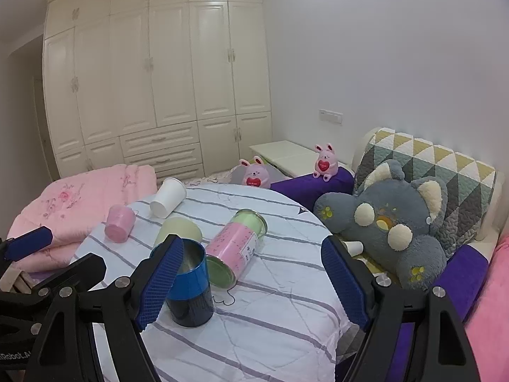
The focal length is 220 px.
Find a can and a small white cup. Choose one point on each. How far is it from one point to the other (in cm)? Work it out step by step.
Can: pixel (230, 251), depth ≈ 29.6 cm
Small white cup: pixel (171, 192), depth ≈ 50.0 cm
Gap across the image ≈ 17.8 cm
Depth gap = 50.0 - 29.6 = 20.4 cm
Distance = √(gap across the image² + depth gap²) = √(17.8² + 20.4²) = 27.1 cm
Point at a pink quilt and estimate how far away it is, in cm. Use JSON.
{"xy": [72, 205], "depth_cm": 87.3}
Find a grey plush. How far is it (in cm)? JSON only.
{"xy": [393, 198], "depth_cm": 66.2}
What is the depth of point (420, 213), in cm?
56.4
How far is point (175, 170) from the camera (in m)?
2.071
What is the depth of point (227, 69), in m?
1.904
